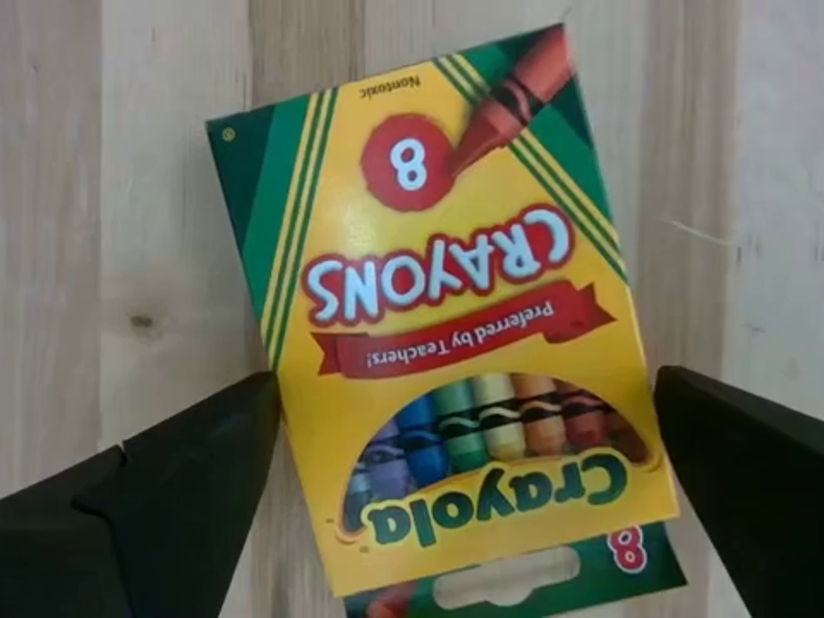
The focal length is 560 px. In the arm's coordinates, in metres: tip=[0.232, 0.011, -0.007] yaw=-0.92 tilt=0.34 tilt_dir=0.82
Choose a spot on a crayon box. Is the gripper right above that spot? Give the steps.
Crayon box: at (455, 327)
Spot straight below the gripper: (480, 400)
Error right in the image ≈ -0.005 m
Error up in the image ≈ 0.015 m
Image right, in the arm's axes = (cos(yaw), sin(yaw)) = (cos(-0.92), sin(-0.92)) = (0.606, -0.796)
Image up, in the arm's axes = (-sin(yaw), cos(yaw)) = (0.796, 0.606)
Move = error right · image right + error up · image up = -0.005 · (0.606, -0.796) + 0.015 · (0.796, 0.606) = (0.009, 0.013) m
Goal = tip + move = (0.232, 0.011) + (0.009, 0.013) = (0.241, 0.024) m
Distance to move = √(0.009² + 0.013²) = 0.016 m
Lined up (within 0.02 m)? 0.016 < 0.02, so yes
